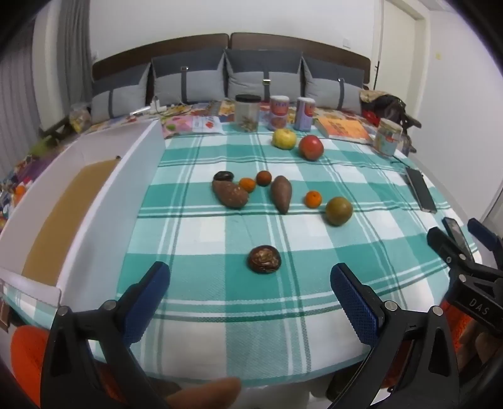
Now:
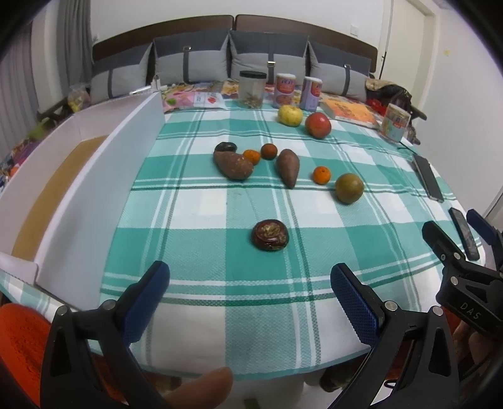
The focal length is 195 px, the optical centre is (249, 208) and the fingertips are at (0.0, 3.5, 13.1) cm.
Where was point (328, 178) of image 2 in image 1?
[319, 202]
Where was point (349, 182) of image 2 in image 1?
[338, 206]
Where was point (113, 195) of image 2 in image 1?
[121, 222]
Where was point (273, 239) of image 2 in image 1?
[267, 263]
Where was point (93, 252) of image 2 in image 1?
[106, 277]
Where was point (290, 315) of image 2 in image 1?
[282, 329]
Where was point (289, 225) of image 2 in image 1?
[282, 249]
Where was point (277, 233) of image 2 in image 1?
[270, 258]
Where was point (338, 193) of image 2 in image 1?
[328, 215]
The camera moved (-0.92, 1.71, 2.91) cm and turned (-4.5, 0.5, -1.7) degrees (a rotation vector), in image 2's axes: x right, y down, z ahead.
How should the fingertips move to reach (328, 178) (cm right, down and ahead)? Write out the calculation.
Same point in image 1: (319, 202)
Lens distortion: too large to triangulate
Depth by eye ≈ 31.0 cm
Right of the camera ≈ 13.6 cm
Down from the camera ≈ -5.0 cm
Offset = (right, down, depth) - fingertips = (13.6, -5.0, 31.0) - (0.0, 3.5, 13.1) = (13.6, -8.5, 17.9) cm
Is that point where the fingertips would close? no
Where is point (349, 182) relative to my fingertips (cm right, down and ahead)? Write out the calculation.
Same point in image 1: (338, 206)
Lens distortion: too large to triangulate
Depth by eye ≈ 27.0 cm
Right of the camera ≈ 15.5 cm
Down from the camera ≈ -4.0 cm
Offset = (right, down, depth) - fingertips = (15.5, -4.0, 27.0) - (0.0, 3.5, 13.1) = (15.5, -7.5, 13.9) cm
Is that point where the fingertips would close? no
